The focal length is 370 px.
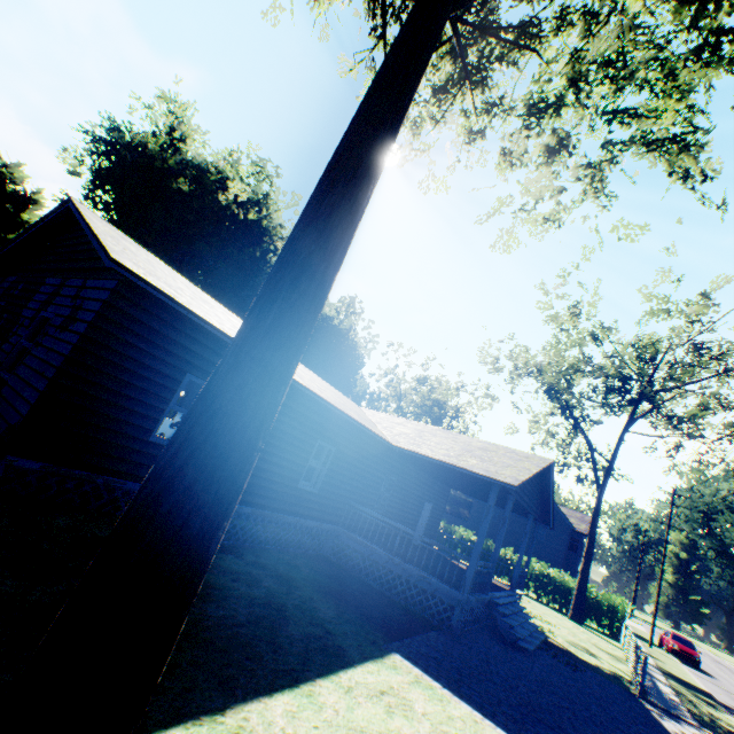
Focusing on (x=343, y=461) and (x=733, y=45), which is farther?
(x=343, y=461)

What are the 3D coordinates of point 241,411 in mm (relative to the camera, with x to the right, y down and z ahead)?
(-990, 348, 2893)

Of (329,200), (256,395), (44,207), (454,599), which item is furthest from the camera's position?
(44,207)

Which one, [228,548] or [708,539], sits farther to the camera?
[708,539]

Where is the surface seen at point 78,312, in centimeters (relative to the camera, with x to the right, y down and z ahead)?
(-561, -106, 714)

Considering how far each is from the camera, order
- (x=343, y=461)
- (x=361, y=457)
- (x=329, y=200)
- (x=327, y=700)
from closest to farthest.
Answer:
(x=329, y=200) < (x=327, y=700) < (x=343, y=461) < (x=361, y=457)

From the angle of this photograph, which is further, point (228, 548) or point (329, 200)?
point (228, 548)

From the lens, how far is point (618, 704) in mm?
10531

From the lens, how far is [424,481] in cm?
1895

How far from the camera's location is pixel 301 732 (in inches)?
171

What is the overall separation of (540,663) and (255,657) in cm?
1036

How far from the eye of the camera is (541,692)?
895 centimetres

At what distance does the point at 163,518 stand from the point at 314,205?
9.77 feet

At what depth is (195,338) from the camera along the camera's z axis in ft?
26.9

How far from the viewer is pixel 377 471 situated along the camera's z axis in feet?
49.8

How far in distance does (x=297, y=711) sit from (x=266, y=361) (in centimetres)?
471

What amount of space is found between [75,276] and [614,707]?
17822mm

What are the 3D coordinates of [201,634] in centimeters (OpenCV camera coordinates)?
(-244, 394, 540)

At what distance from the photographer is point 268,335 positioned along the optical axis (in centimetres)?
308

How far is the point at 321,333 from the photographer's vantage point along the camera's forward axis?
49.3m

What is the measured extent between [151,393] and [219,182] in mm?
40866

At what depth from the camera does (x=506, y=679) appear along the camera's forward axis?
8773 millimetres

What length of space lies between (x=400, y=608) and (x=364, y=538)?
3403 millimetres
